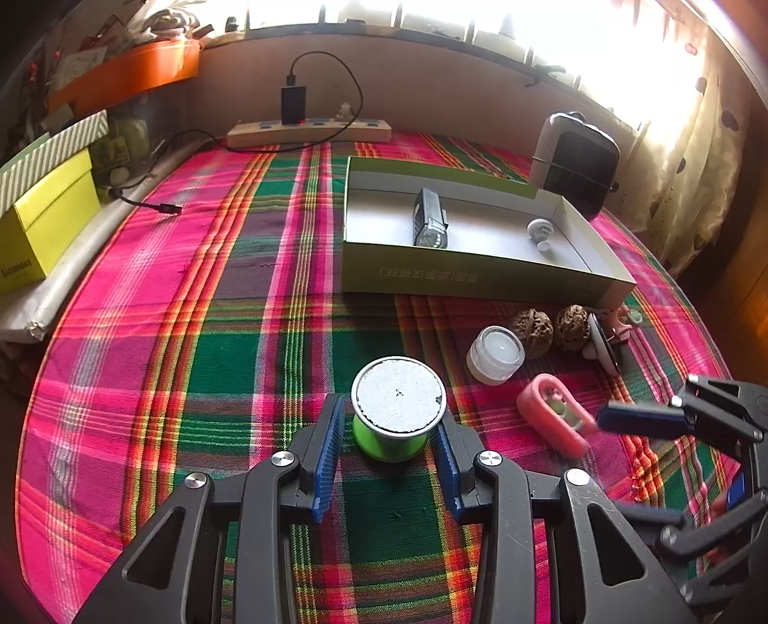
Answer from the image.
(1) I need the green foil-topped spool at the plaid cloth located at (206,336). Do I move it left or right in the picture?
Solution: Left
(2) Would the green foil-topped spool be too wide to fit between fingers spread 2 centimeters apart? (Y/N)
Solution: Y
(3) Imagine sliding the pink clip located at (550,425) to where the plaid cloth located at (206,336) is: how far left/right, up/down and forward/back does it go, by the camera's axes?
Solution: Left: 17.5 centimeters, up: 4.1 centimeters, forward: 2.3 centimeters
